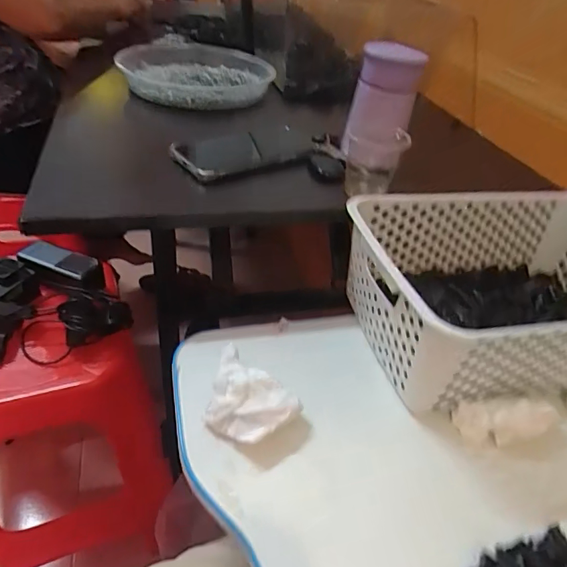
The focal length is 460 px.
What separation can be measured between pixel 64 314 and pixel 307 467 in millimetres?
462

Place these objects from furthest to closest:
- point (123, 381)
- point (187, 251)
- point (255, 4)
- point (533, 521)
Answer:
point (187, 251), point (255, 4), point (123, 381), point (533, 521)

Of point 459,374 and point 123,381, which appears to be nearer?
point 459,374

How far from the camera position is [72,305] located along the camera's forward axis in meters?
0.65

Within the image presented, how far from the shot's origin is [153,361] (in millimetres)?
1276

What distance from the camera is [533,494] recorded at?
13.82 inches

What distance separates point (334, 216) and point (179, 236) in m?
1.19

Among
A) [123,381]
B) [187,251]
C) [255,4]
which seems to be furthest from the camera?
[187,251]

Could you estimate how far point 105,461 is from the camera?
3.329 feet

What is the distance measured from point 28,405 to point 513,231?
0.65 meters

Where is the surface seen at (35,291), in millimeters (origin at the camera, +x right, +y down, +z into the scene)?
(-390, 13, 717)

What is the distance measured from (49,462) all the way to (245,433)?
2.805ft

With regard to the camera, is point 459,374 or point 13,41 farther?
point 13,41

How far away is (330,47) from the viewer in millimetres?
1047

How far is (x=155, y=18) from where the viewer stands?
3.624 ft

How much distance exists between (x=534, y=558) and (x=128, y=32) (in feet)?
4.25

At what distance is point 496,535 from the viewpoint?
322 mm

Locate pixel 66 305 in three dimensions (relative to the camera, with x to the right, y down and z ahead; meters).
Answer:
(-0.311, 0.031, 0.654)

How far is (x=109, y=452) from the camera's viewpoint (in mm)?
1019

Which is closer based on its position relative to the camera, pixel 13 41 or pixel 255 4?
pixel 13 41

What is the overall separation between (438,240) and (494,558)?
1.060ft

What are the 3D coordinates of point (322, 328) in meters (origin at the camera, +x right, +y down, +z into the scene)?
(0.040, 0.046, 0.470)

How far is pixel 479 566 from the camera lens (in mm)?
303
